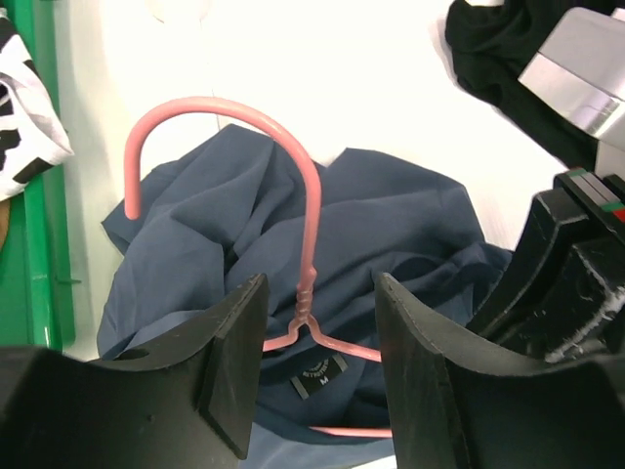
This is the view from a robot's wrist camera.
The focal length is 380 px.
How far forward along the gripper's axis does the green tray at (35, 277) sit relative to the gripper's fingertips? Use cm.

5.2

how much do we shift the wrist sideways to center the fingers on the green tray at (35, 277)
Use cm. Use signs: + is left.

18.3

